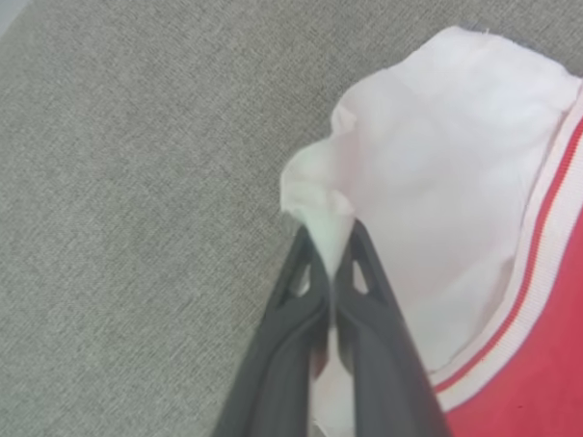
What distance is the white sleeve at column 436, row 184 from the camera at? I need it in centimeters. About 15.9 centimeters from the camera.
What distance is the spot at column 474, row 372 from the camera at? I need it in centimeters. About 16.5 centimeters from the camera.
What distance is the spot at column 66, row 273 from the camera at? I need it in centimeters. About 21.4 centimeters from the camera.
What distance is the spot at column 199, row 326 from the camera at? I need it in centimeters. About 19.7 centimeters from the camera.
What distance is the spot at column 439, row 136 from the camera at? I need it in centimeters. About 16.0 centimeters from the camera.
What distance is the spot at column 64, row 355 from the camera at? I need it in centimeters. About 21.3 centimeters from the camera.
